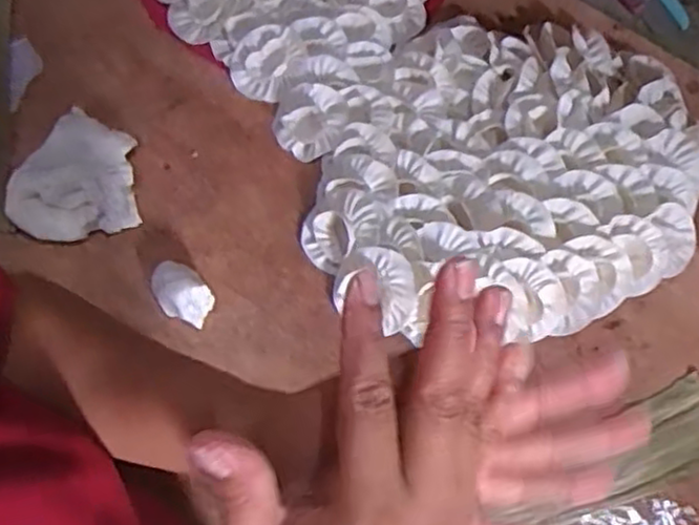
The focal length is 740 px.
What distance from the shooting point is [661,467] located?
1.954ft

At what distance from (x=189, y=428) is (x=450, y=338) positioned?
0.159 m

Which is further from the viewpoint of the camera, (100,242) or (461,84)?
(461,84)

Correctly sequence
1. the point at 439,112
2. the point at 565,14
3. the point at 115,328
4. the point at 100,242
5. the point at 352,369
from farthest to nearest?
the point at 565,14 > the point at 439,112 > the point at 100,242 > the point at 115,328 > the point at 352,369

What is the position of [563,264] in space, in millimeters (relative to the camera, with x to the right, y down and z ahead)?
(180, 1, 628)

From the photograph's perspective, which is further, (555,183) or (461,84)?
(461,84)

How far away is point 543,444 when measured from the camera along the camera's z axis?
323 mm

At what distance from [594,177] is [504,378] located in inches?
16.93

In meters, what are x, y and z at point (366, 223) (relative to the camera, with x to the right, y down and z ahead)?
(0.015, -0.034, 0.632)

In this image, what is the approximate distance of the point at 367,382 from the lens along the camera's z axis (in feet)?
0.839

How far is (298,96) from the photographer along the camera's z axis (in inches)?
27.01

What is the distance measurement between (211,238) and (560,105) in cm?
34.9

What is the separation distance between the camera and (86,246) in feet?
2.060

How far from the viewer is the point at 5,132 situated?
25.56 inches

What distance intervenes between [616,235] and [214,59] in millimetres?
412

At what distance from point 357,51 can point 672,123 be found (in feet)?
1.006

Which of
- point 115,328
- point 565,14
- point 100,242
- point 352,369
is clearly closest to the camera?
point 352,369

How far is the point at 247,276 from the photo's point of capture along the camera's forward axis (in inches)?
24.87

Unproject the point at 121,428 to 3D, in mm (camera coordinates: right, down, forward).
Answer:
(-112, 82, 363)

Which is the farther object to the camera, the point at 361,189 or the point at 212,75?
the point at 212,75

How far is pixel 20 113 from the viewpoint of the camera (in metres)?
0.659

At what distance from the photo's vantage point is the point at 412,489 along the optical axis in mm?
251

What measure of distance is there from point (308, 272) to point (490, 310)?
385 millimetres
